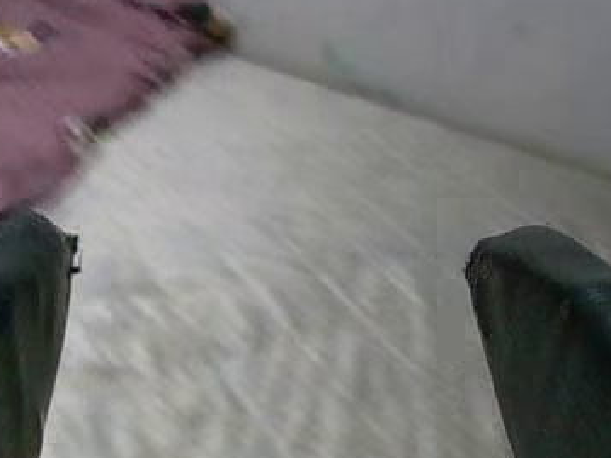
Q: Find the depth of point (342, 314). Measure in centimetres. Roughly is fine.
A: 75cm
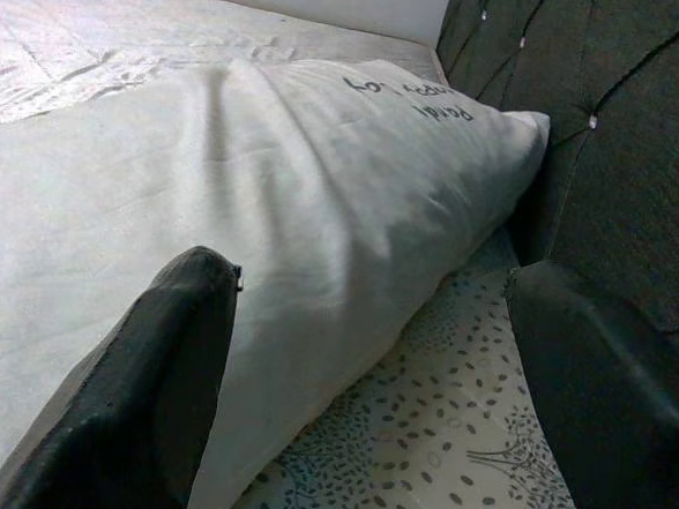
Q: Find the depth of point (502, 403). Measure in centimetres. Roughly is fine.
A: 37cm
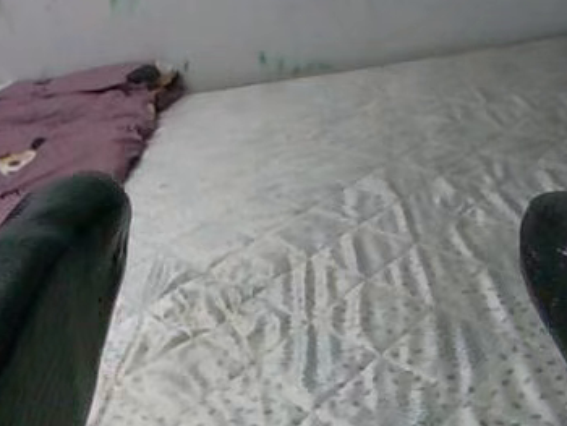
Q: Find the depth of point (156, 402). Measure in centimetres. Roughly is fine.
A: 67cm
